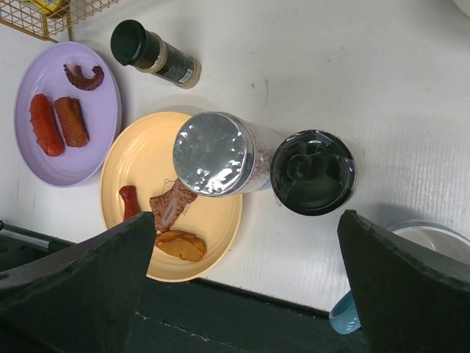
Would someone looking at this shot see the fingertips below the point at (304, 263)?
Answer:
no
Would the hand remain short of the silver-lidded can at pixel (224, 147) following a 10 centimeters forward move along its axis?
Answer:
no
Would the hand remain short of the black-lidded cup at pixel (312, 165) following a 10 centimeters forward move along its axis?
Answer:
no
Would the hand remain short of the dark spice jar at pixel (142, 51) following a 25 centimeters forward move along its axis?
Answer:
no
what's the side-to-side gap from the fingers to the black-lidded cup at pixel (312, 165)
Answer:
4.5 centimeters to the right
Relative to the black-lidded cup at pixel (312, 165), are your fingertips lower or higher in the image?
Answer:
lower
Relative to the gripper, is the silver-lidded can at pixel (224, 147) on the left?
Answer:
yes
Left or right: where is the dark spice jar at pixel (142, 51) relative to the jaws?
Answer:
left
